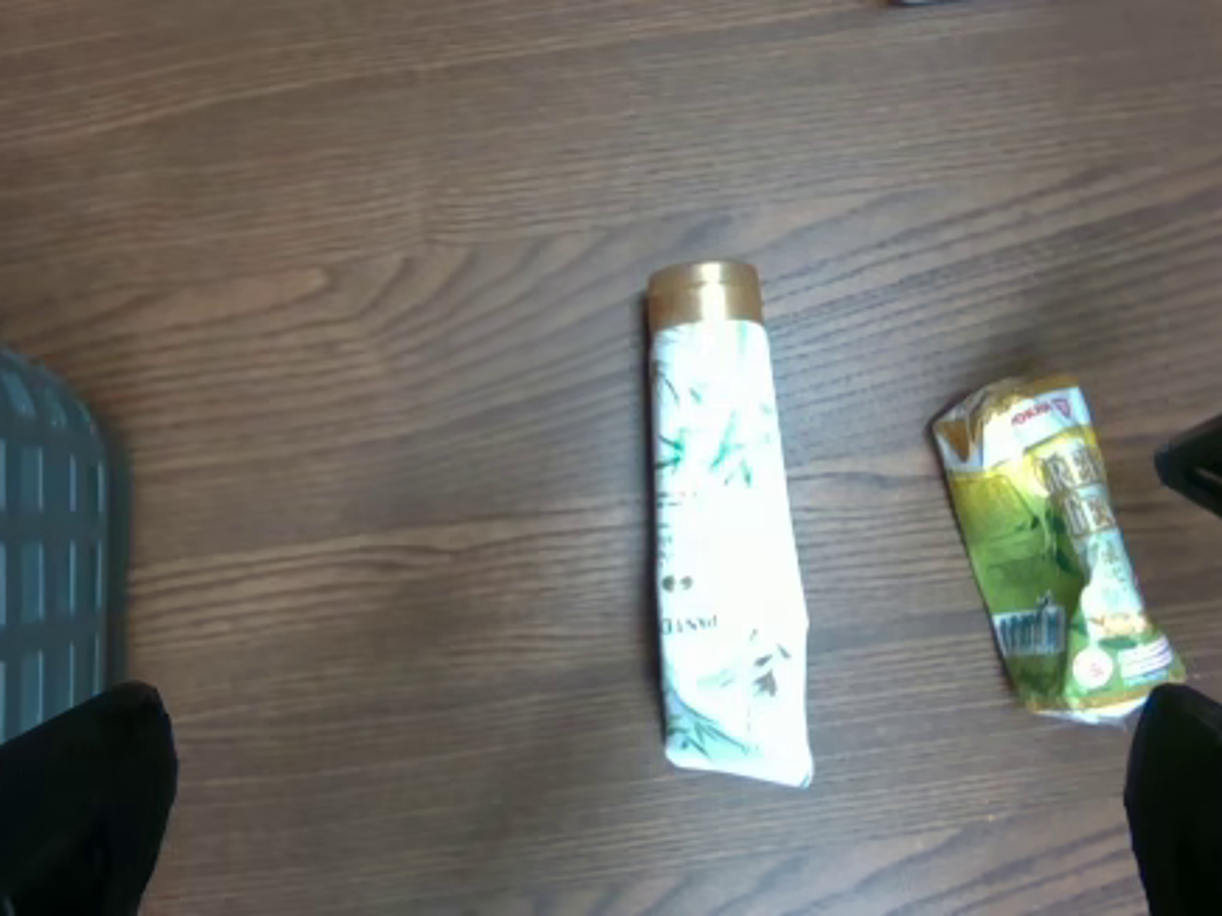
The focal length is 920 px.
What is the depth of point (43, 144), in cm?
41.5
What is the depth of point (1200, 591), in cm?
40.1
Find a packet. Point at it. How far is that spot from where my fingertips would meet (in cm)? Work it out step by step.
Where the fingertips would meet: at (624, 737), depth ≈ 9.5 cm
Packet: at (1088, 653), depth ≈ 34.7 cm
Ahead = object depth - fingertip depth = 34.7 - 9.5 = 25.2 cm
Right of the fingertips ≈ 17.5 cm
Down from the fingertips ≈ 5.8 cm
Total distance = sqrt(ahead^2 + right^2 + down^2) = sqrt(25.2^2 + 17.5^2 + 5.8^2) = 31.2 cm
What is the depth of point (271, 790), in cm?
38.2
